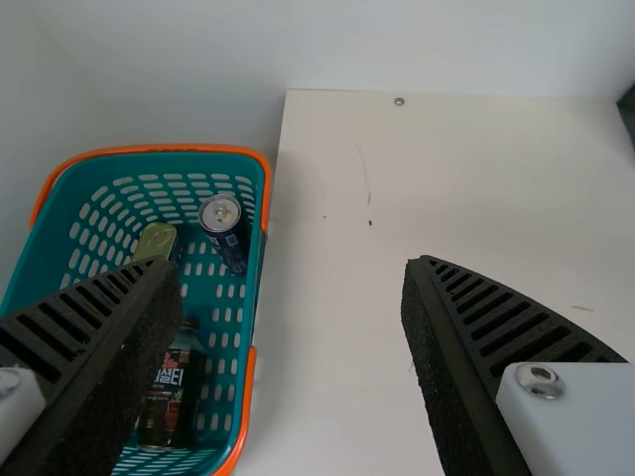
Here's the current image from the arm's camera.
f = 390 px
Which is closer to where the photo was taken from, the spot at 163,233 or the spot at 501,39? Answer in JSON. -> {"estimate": "spot at 501,39"}
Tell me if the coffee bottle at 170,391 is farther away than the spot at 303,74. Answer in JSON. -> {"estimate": false}
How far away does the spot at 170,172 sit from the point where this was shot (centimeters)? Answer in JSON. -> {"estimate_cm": 52.4}
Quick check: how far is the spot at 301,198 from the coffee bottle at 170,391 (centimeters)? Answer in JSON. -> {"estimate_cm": 28.9}
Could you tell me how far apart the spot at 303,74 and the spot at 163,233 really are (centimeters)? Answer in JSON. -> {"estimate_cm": 31.7}
